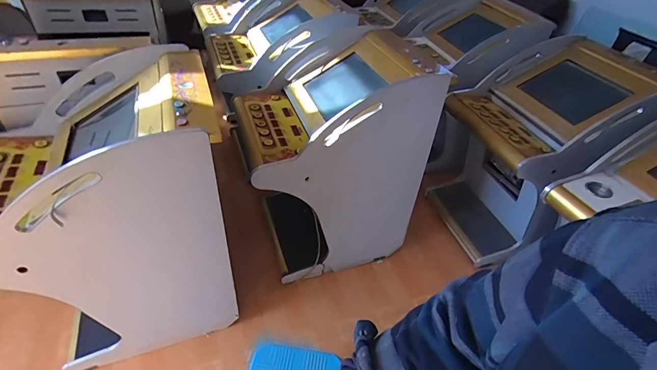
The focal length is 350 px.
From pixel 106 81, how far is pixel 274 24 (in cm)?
111.3

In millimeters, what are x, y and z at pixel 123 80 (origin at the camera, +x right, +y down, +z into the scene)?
(-752, -382, 1276)

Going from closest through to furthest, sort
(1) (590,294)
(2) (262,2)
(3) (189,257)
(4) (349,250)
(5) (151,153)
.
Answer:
(1) (590,294) → (5) (151,153) → (3) (189,257) → (4) (349,250) → (2) (262,2)

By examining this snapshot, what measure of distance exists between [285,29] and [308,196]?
43.58 inches

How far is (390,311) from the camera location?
1672 mm

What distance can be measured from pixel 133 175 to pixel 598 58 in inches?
76.67

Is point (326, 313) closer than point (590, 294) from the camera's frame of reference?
No

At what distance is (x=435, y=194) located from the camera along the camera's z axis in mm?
2188

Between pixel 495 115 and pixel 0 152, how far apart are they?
204.6cm

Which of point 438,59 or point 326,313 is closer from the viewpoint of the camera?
point 326,313

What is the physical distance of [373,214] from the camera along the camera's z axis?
70.20 inches

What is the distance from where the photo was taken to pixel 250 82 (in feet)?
6.057

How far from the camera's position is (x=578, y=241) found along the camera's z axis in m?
0.223

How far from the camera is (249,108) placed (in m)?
1.545

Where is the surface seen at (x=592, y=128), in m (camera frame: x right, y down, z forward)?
(1.131, -0.243, 1.490)

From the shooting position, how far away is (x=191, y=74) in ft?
3.664

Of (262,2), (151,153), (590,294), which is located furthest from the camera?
(262,2)

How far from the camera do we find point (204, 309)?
139.8 centimetres

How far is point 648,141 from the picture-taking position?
1345mm

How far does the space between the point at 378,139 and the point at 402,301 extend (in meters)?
0.827

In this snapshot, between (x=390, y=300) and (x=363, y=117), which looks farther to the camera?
(x=390, y=300)

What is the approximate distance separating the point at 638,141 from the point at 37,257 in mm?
2096

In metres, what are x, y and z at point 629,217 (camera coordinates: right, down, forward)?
(0.175, 0.019, 0.202)
